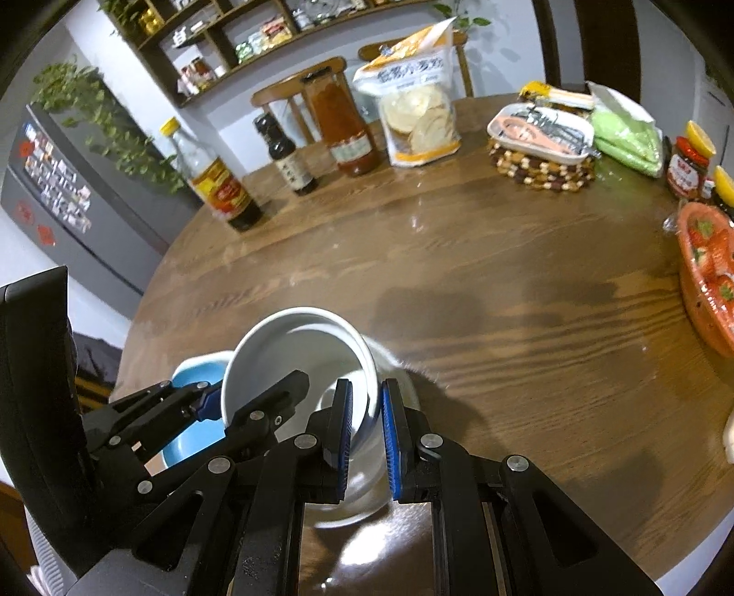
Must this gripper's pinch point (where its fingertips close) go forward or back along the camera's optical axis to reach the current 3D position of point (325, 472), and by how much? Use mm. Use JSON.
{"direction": "back", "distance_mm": 58}

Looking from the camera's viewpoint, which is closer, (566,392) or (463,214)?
(566,392)

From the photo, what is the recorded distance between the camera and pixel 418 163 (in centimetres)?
37.1

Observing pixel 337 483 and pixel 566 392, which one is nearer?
pixel 337 483

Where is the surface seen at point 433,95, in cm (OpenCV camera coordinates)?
(9.3, -29.4, 28.9)

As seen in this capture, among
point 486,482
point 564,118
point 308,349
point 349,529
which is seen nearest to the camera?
point 486,482

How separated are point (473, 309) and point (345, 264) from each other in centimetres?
15.6

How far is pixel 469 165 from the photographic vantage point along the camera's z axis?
1.137ft

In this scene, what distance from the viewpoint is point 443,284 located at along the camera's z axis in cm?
26.6

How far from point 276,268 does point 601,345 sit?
1.266 feet

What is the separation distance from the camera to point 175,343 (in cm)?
38.1

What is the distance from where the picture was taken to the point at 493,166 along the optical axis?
0.331m

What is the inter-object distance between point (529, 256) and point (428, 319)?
12.4 cm

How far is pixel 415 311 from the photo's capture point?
264 millimetres

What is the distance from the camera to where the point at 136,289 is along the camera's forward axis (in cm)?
123.0

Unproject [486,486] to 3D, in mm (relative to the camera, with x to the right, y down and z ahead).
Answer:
(34, 49, 64)

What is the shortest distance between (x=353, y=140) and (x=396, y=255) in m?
0.202

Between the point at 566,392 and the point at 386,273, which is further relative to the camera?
the point at 386,273

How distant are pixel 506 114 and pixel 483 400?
0.396m

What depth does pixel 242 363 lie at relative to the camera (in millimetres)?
141

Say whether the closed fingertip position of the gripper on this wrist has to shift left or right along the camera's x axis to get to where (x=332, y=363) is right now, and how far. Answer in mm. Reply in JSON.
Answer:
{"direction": "left", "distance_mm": 21}

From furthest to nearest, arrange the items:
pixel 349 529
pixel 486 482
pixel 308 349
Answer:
pixel 349 529 > pixel 308 349 > pixel 486 482

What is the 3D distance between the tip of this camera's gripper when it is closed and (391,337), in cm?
13.2

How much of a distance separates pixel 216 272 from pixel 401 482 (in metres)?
0.463

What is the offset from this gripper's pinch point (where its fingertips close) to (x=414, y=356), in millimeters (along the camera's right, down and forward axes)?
(42, 1, 112)

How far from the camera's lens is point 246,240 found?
442 mm

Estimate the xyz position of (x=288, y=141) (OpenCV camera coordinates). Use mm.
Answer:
(-118, -269, 371)
